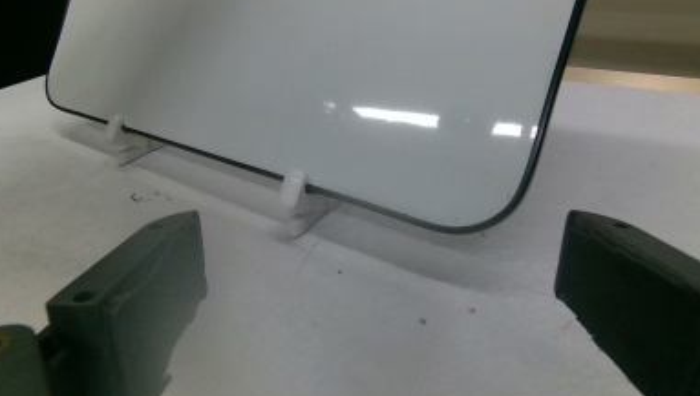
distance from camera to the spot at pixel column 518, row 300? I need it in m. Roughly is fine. It's 0.17 metres away.
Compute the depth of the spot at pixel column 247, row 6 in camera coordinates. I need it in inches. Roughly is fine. 9 inches from the camera.
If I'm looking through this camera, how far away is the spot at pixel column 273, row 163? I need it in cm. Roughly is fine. Estimated at 22 centimetres.
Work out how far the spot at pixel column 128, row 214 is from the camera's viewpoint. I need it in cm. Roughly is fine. Close to 24 centimetres.
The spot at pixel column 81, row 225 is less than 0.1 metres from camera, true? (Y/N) N
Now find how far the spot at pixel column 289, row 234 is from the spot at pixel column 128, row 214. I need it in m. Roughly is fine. Around 0.11 metres.
